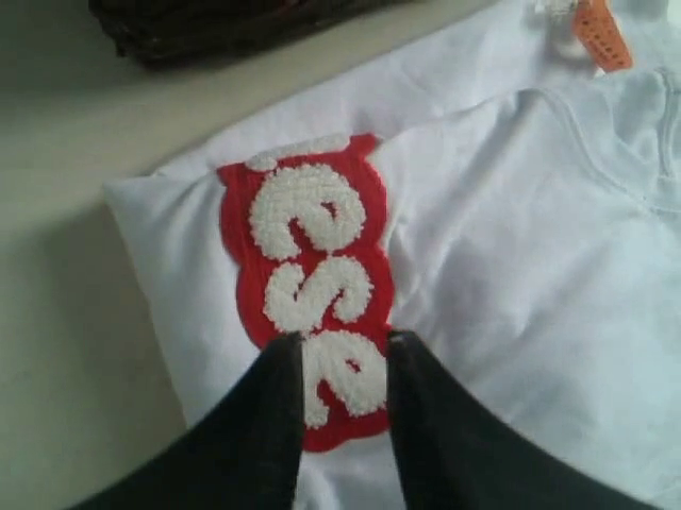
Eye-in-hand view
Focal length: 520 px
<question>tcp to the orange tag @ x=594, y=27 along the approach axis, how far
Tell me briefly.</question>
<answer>It's 22.3 cm.</answer>
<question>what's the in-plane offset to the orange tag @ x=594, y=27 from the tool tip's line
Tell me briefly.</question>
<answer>It needs 14.4 cm right and 7.5 cm up.</answer>
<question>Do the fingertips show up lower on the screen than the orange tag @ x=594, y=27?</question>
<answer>Yes.</answer>
